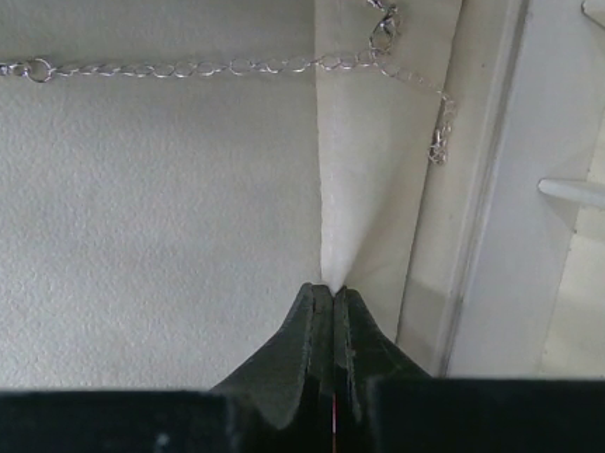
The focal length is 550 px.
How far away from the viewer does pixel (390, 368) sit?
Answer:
88 mm.
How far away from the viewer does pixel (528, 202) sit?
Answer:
152 mm.
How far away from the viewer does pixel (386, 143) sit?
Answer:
135 mm.
